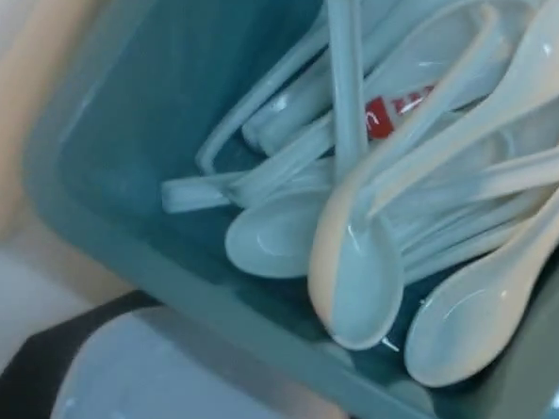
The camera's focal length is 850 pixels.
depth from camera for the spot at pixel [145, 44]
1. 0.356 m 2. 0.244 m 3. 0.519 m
1
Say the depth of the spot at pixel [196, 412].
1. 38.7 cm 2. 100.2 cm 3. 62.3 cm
1
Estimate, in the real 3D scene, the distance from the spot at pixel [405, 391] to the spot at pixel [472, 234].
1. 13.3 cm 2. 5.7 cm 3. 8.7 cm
3
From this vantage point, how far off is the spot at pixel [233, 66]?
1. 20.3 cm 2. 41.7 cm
2
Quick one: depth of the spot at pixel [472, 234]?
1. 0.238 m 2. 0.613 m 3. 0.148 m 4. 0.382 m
4
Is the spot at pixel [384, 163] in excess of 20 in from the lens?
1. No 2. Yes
1
